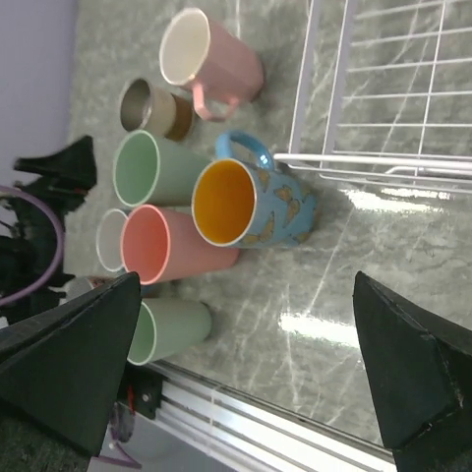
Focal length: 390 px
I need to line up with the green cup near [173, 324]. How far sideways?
9.7 cm to the left
